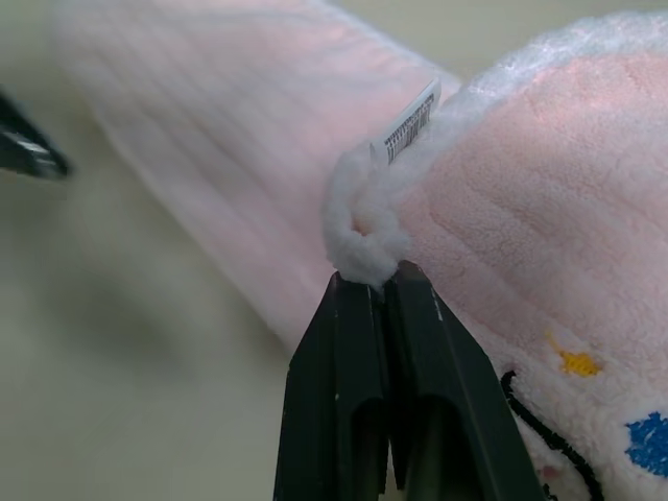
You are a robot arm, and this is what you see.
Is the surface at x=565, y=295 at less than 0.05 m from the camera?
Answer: no
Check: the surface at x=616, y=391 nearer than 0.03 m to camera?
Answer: no
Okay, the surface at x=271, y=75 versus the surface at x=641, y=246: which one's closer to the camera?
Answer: surface at x=641, y=246
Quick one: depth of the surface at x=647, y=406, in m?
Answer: 0.078
